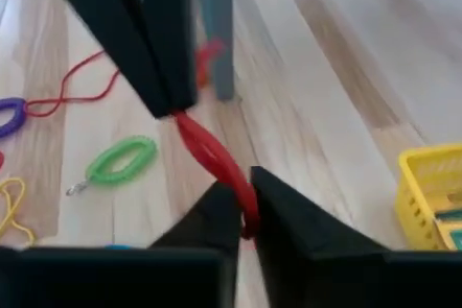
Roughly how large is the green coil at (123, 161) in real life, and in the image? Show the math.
True size ~ 6.1 cm
Edges: (91, 182), (153, 142)
Size in pixels = sqrt((153 - 91)**2 + (182 - 142)**2) = 74 px
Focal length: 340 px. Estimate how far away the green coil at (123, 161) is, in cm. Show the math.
Distance from the camera = focal length * true size / size in pixels = 340 * 6.1 / 74 = 28.0 cm
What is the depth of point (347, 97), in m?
0.310
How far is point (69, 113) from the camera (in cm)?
32.5
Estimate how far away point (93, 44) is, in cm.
38.0
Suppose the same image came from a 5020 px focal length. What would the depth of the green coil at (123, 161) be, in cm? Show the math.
Distance from the camera = focal length * true size / size in pixels = 5020 * 6.1 / 74 = 413.8 cm
